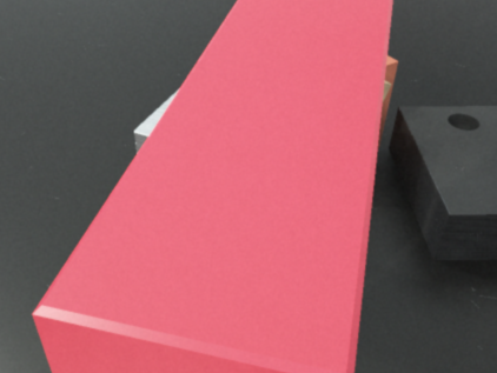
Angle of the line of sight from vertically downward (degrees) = 51
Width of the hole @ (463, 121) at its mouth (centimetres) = 2.1
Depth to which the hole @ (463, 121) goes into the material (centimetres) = 0.7
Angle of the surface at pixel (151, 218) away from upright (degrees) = 90
